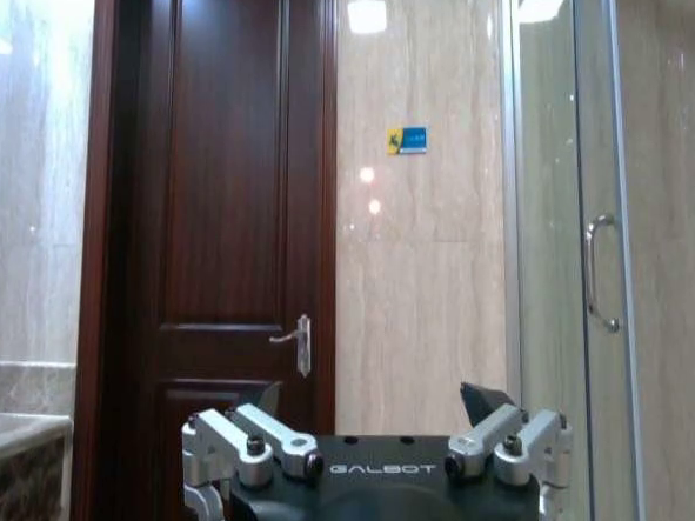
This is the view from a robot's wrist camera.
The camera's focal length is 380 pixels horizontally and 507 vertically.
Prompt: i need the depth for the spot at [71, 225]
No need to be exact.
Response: around 1.2 m

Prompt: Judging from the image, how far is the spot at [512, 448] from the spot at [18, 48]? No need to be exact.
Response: around 1.8 m

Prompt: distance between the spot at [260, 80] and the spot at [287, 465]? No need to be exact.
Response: around 1.4 m

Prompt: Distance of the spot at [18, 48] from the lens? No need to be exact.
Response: around 1.3 m

